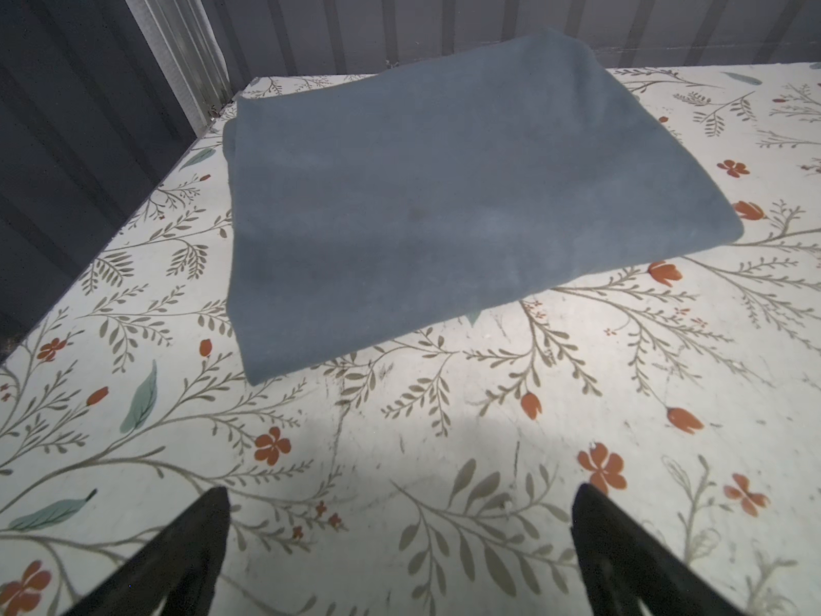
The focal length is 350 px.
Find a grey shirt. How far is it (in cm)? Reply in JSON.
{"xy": [438, 202], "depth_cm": 17.4}
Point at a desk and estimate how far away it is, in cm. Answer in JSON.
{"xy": [492, 400], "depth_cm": 14.5}
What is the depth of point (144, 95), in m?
0.333
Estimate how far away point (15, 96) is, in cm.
23.6
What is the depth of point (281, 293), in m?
0.150
